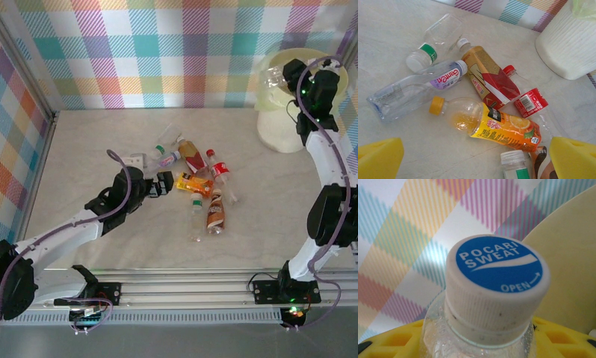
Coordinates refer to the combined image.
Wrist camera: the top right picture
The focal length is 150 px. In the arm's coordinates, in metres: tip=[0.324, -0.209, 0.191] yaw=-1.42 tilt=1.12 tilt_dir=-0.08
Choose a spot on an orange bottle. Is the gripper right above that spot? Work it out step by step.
Orange bottle: at (495, 125)
Going straight down, the gripper lands at: (429, 173)
Gap right in the image ≈ 0.086 m
Gap up in the image ≈ 0.067 m
Image right, in the arm's axes = (cos(yaw), sin(yaw)) = (cos(-1.42), sin(-1.42)) = (0.150, -0.989)
Image up, in the arm's axes = (-sin(yaw), cos(yaw)) = (0.989, 0.150)
Move = gap right × image right + gap up × image up = 0.086 × (0.150, -0.989) + 0.067 × (0.989, 0.150) = (0.079, -0.075) m
Goal = tip + move = (0.324, -0.209) + (0.079, -0.075) = (0.403, -0.284) m
Length of the move = √(0.079² + (-0.075)²) = 0.109 m
Lined up (within 0.02 m)? 0.109 ≥ 0.02, so no
